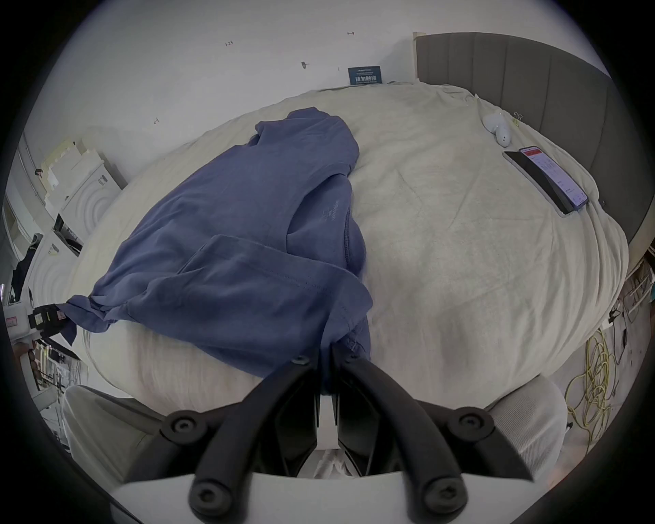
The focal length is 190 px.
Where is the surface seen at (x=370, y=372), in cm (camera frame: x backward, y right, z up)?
(-7.2, 1.8, -4.6)

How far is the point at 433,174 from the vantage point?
0.199 m

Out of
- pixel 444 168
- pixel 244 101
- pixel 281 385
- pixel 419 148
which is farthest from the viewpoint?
pixel 244 101

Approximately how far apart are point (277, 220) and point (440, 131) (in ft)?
1.059

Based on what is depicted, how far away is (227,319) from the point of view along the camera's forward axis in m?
0.149

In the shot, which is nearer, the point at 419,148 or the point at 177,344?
the point at 177,344

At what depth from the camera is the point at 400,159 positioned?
0.735 feet

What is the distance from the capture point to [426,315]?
4.89 inches

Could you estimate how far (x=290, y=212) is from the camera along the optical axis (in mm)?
191

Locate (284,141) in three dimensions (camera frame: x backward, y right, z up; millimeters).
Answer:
(-291, -77, 211)

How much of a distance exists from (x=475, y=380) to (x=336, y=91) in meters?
0.964

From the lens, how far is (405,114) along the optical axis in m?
0.307

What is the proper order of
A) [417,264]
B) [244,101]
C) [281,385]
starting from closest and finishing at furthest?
[281,385] < [417,264] < [244,101]

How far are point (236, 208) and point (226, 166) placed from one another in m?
0.142

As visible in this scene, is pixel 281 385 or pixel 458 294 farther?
pixel 458 294

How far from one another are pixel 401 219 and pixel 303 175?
128mm

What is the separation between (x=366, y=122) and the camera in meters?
0.303

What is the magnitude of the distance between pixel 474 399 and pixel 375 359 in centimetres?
8.8

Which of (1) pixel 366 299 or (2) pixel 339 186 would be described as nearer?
(1) pixel 366 299

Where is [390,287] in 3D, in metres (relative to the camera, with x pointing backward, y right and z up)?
(-0.141, 0.047, -0.019)

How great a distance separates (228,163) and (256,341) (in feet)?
1.033

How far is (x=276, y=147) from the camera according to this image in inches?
11.13

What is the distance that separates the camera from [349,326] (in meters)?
0.115
